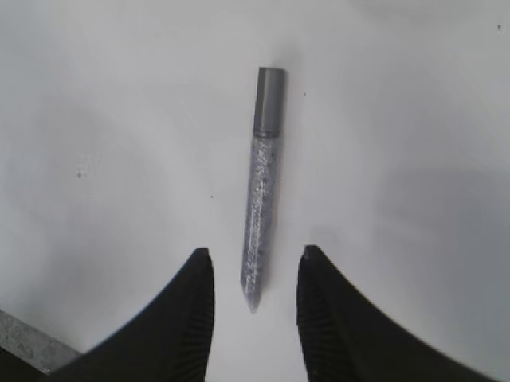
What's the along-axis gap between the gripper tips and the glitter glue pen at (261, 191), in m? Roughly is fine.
approximately 0.08 m

